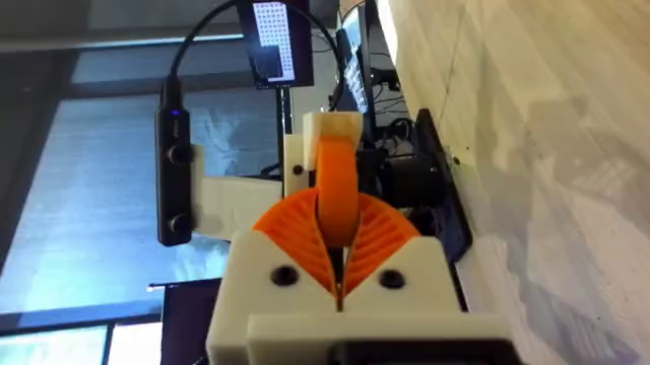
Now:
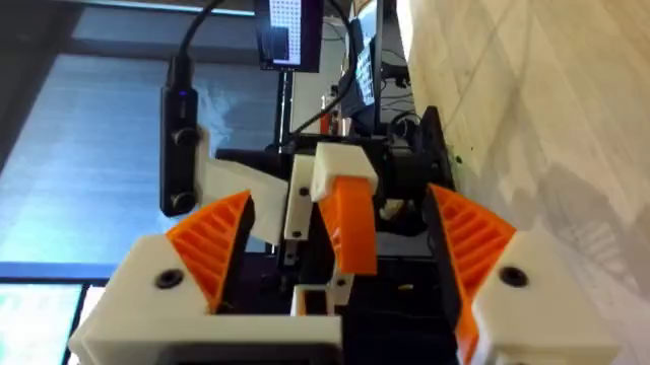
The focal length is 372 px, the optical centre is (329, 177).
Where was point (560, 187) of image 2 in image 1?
[558, 180]
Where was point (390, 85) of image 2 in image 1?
[385, 89]
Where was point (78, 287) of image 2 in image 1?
[104, 328]
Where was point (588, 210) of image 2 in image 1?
[590, 203]
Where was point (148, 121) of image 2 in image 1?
[154, 154]
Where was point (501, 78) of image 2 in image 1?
[485, 74]
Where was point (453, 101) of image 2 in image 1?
[443, 102]
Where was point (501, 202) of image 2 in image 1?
[502, 200]
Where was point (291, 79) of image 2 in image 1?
[289, 95]
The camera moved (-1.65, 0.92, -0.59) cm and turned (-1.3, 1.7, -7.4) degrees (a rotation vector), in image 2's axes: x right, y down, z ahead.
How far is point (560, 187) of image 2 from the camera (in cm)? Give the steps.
In image 1: (558, 180)
Lens distortion: small
Corrected for the turn = (558, 180) rotated by (1.3, -1.7, 7.4) degrees = (541, 200)
Shift in x = 541 − 560 = -19 px
Pixels from centre = 541 − 329 = 212 px
Depth = (focal length × move right − pixels from centre × move ahead) ÷ shift = (372 × (-1.65) − 212 × (-0.59)) ÷ (-19) = (-613.8 − (-125.08)) ÷ (-19) = -488.72 ÷ (-19) = 25.7 cm
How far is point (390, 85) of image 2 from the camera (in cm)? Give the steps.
In image 1: (385, 89)
Lens distortion: small
Corrected for the turn = (385, 89) rotated by (1.3, -1.7, 7.4) degrees = (385, 88)
Shift in x = 385 − 390 = -5 px, too small to triangulate
Depth ≈ 94.6 cm
